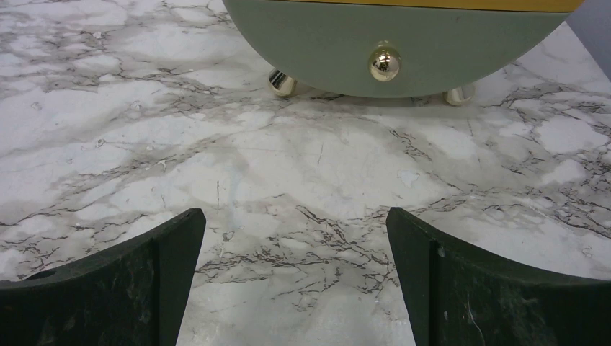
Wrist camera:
- pixel column 235, row 247 camera range (inches): 8.1
- less depth (pixel column 29, row 47 vs pixel column 290, row 189): pixel column 290, row 189
- Distance (pixel column 235, row 247, pixel column 455, row 106) (inches): 8.7
- lens-to-pixel column 447, row 35 distance (inches): 7.9
- depth reading for pixel column 372, row 237 (inches): 8.3
- direct distance pixel column 447, row 35–pixel column 509, row 237 (inches): 5.6
- estimated depth of pixel column 509, row 237 (inches): 8.3
- pixel column 455, row 106 camera distance (inches): 10.9
